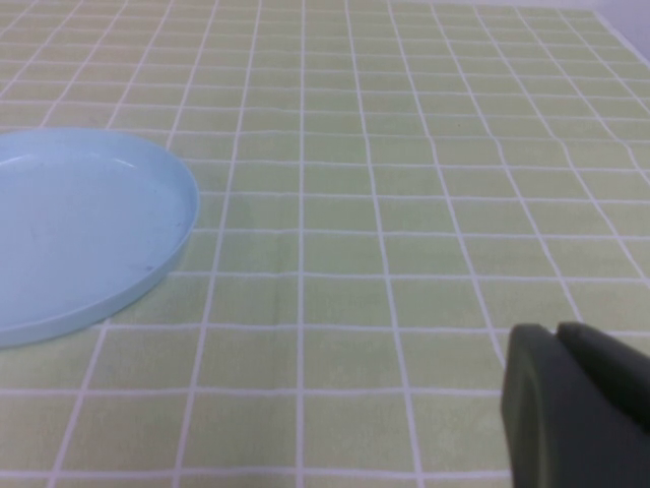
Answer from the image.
how far apart pixel (x=519, y=210) and pixel (x=378, y=340)
Options: 33.4 cm | 23.3 cm | 11.4 cm | 16.3 cm

16.3 cm

More than 90 cm between the camera and pixel (x=289, y=225)?
Options: No | Yes

No

Compute the depth of pixel (x=289, y=245) in camera coordinates.
Options: 18.3 cm | 37.9 cm

37.9 cm

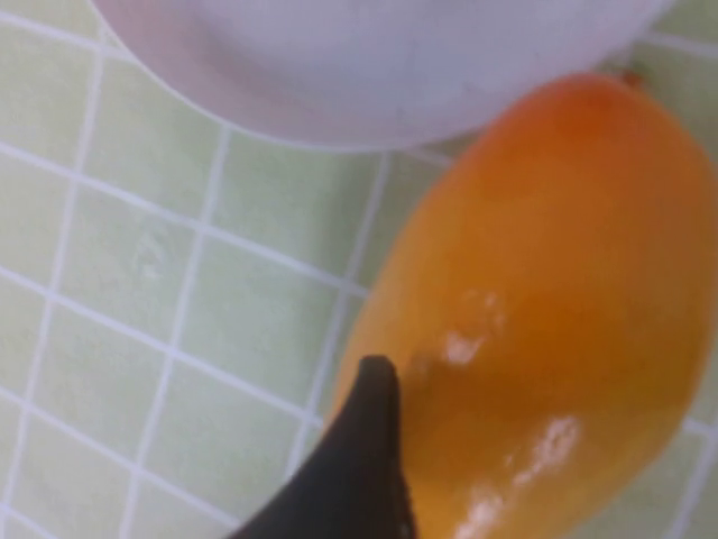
how far apart pixel (x=211, y=210) and pixel (x=311, y=460)
Options: 8.9 cm | 14.9 cm

14.9 cm

More than 9.8 cm between the camera and pixel (x=89, y=316)?
Options: No | Yes

Yes

Compute the depth of pixel (x=210, y=167) in camera coordinates.
Options: 21.6 cm | 10.7 cm | 15.2 cm | 7.5 cm

21.6 cm

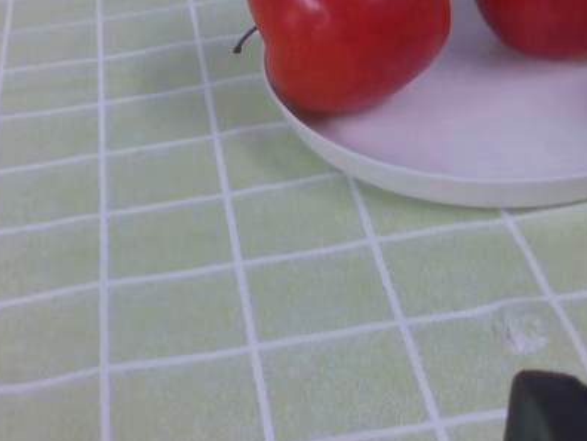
how far apart pixel (x=492, y=43) and pixel (x=6, y=220)
Options: 10.0 cm | 22.0 cm | 48.3 cm

22.0 cm

More than 17 cm between the camera and pixel (x=280, y=79)?
Options: No | Yes

Yes

Compute the depth of pixel (x=6, y=220) in camera coordinates.
Options: 34.3 cm | 5.2 cm | 9.7 cm | 18.2 cm

34.3 cm

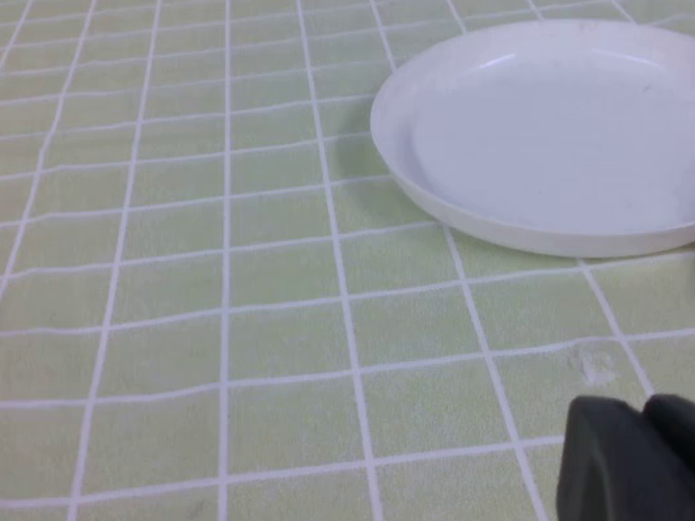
how far apart pixel (x=185, y=208) and pixel (x=186, y=276)
Options: 4.8 cm | 3.1 cm | 11.7 cm | 7.5 cm

4.8 cm

More than 20 cm between the camera and pixel (x=398, y=289)?
Options: Yes | No

Yes

Compute the depth of pixel (x=186, y=276) in camera coordinates.
Options: 19.4 cm | 33.3 cm

33.3 cm

